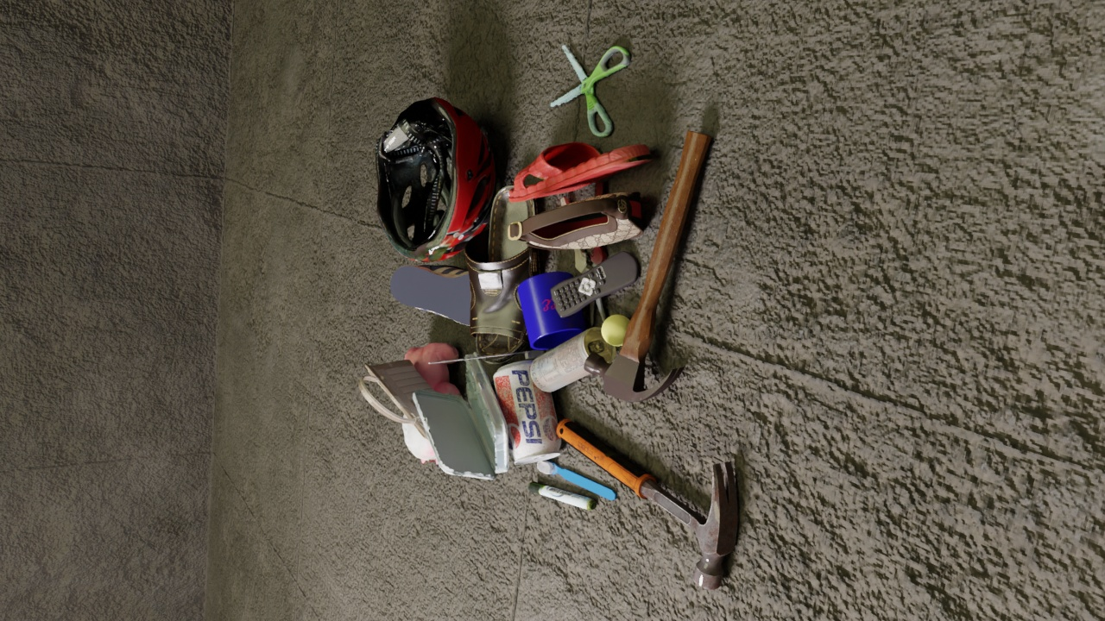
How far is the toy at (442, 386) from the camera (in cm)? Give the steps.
Opposite edges: (432, 343), (429, 462)
Actual size across the view: about 20.9 cm
Size in the image = sqrt((432 - 429)^2 + (462 - 343)^2) = 119 px
Focal length: about 790 px
Depth = focal length * actual size / size in the image = 790 * 20.9 / 119 = 138.7 cm
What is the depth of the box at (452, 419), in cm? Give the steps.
Opposite edges: (467, 356), (508, 470)
Actual size across the view: about 17.7 cm
Size in the image = sqrt((508 - 467)^2 + (470 - 356)^2) = 121 px
Depth = focal length * actual size / size in the image = 790 * 17.7 / 121 = 115.6 cm
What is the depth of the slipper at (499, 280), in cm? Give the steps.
Opposite edges: (503, 187), (502, 353)
Actual size across the view: about 24.3 cm
Size in the image = sqrt((503 - 502)^2 + (353 - 187)^2) = 166 px
Depth = focal length * actual size / size in the image = 790 * 24.3 / 166 = 115.6 cm
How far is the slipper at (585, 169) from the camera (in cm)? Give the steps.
Opposite edges: (513, 180), (649, 151)
Actual size across the view: about 18.1 cm
Size in the image = sqrt((649 - 513)^2 + (180 - 151)^2) = 139 px
Depth = focal length * actual size / size in the image = 790 * 18.1 / 139 = 102.9 cm
